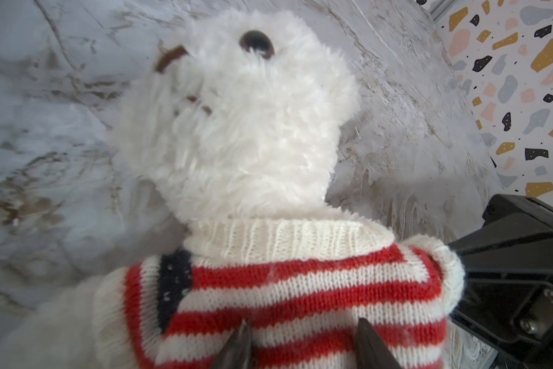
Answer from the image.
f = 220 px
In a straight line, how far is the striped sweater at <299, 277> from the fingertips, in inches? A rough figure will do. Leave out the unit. 1
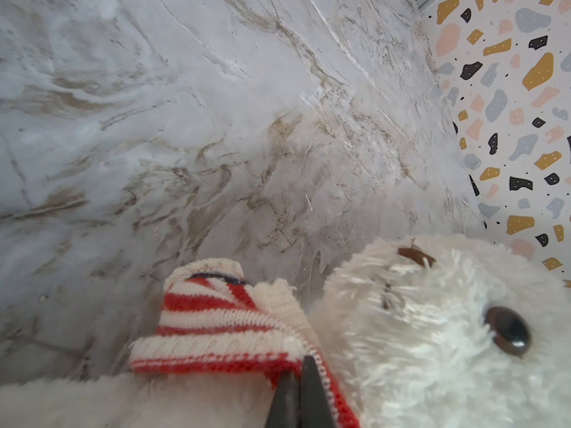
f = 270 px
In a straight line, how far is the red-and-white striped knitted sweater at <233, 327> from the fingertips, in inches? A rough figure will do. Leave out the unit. 1
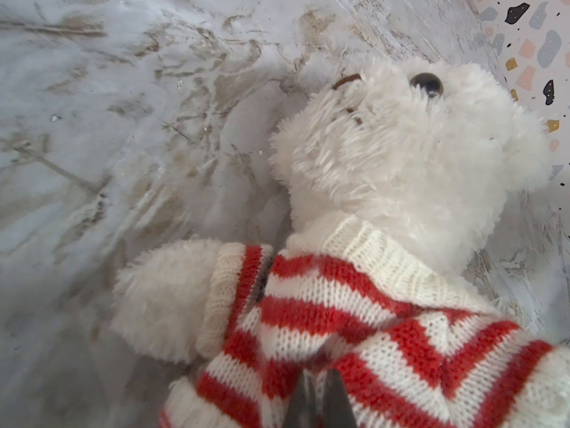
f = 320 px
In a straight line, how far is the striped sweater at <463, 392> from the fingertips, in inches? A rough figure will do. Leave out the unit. 2
